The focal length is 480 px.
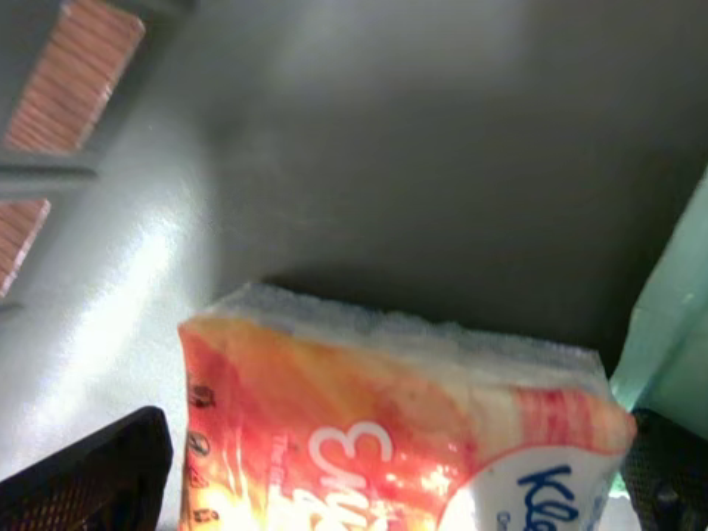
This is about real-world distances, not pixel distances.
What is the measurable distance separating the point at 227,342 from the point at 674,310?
0.077m

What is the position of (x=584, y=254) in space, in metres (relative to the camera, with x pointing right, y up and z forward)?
(0.042, 0.002, 0.084)

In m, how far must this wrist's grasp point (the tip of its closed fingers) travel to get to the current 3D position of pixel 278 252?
0.043

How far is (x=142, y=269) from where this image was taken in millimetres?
108

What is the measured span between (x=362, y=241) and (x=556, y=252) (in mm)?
37

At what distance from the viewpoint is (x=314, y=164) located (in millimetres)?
93

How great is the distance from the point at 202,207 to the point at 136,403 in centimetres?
5.4

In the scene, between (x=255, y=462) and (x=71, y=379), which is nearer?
(x=255, y=462)

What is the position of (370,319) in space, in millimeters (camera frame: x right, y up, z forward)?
(3, -10, 92)

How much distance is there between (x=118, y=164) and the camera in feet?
0.333

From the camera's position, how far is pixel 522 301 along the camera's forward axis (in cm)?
8.9

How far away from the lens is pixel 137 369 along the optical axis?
0.117 m

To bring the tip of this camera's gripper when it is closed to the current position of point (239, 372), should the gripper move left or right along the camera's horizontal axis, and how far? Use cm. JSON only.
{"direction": "left", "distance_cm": 2.5}

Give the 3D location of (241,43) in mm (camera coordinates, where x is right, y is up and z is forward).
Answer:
(-21, 41, 90)

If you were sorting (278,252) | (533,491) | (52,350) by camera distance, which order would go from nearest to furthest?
(533,491) < (278,252) < (52,350)

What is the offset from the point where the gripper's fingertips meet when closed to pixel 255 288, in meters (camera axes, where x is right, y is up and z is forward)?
(-0.027, 0.029, 0.006)

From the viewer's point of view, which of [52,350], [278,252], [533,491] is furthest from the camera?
[52,350]

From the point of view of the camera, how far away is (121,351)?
116 millimetres

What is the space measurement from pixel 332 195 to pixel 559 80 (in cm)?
4.5

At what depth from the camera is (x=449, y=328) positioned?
9.1 cm

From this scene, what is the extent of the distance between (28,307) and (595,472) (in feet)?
0.404

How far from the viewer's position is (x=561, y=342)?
3.51 inches

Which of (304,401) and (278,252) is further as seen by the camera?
(278,252)

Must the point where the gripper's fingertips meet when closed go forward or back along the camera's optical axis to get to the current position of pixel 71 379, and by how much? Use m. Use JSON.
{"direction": "forward", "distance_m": 0.027}

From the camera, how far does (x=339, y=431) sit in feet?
0.245

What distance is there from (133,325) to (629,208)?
4.19 inches

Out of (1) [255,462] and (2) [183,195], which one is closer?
(1) [255,462]
